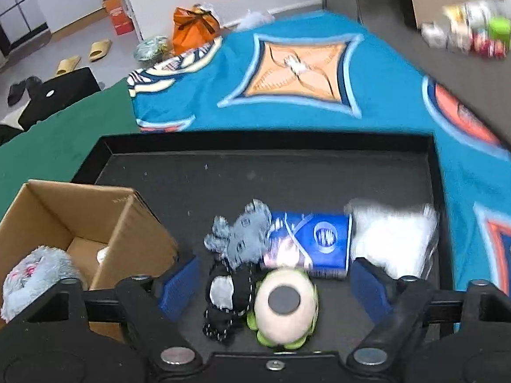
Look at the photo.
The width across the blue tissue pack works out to 6.5 centimeters.
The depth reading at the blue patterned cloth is 44.3 centimeters.
